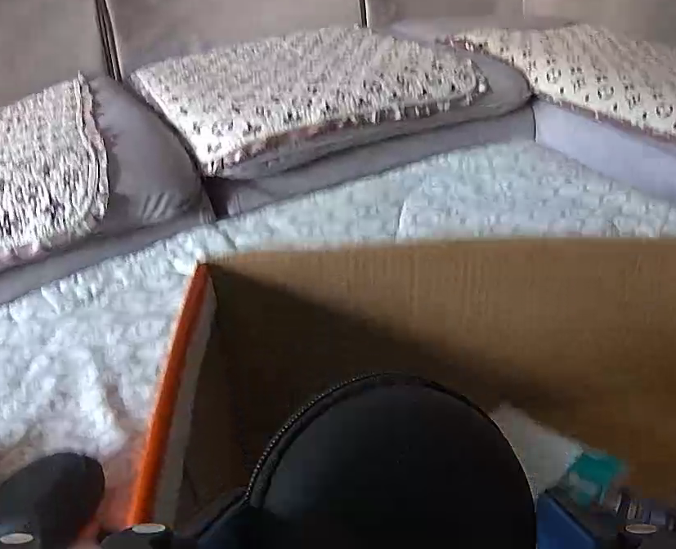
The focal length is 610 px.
### Estimate the true distance between point (460, 501) and point (489, 73). A rough figure will do.
Around 1163 millimetres

### Estimate the true distance between point (127, 319) and point (293, 252). A rough figure will do.
Around 192 millimetres

### Estimate the true distance between point (29, 303) and point (214, 418). A rough figure will do.
Around 261 millimetres

### Does the camera see point (127, 319) from a shorter distance than point (293, 252)?
No

### I need to know which of point (214, 418) and point (460, 501) is farther from the camera.
Point (214, 418)

### Quick one: how much further out is point (489, 73) than point (29, 303)? A rough figure will do.
Around 733 millimetres

### Does the gap between the lens and point (212, 481) exceed 500 millimetres?
No

